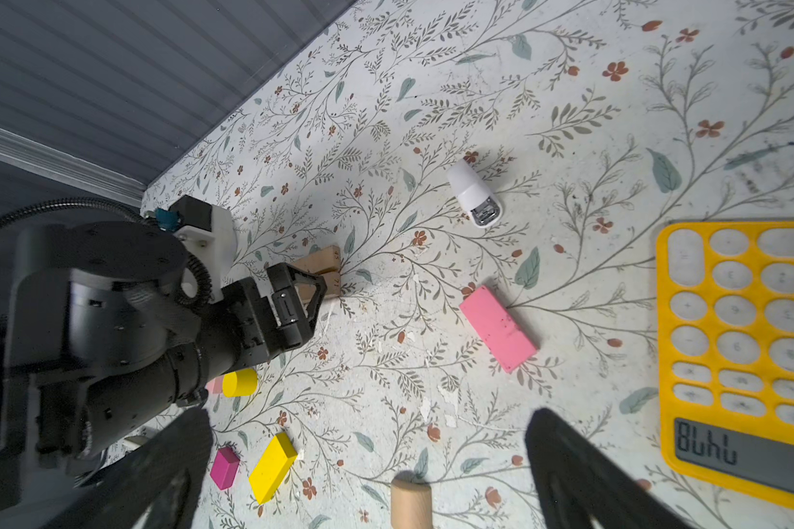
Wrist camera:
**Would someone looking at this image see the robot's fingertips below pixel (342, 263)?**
yes

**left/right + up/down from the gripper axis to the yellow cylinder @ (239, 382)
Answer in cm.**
left: 15.5; down: 23.5

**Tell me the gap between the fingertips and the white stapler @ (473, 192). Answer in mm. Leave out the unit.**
207

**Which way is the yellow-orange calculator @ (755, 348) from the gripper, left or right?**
right

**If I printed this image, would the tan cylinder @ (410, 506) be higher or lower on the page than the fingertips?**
lower

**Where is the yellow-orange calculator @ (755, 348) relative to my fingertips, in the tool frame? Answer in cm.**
right: 21.3; down: 4.2; forward: 7.0

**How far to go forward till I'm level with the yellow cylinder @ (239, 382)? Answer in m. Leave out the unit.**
0.220

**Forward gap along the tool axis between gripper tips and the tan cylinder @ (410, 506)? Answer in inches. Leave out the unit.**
3.1

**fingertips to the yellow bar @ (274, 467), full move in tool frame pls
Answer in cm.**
left: 10.0; down: 27.1; forward: 14.6

